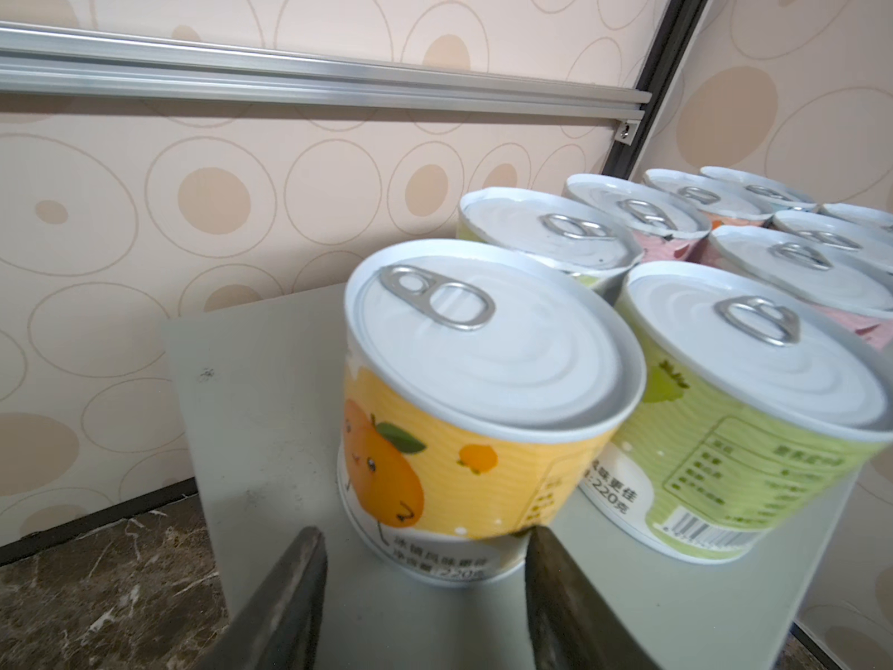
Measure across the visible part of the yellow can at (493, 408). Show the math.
Actual size ≈ 7.8 cm
Edges: (492, 537), (496, 247)
Apparent size = √((496 − 492)² + (537 − 247)²) = 290 px
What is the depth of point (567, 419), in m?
0.07
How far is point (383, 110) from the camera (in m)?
0.36
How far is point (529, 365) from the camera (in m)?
0.08
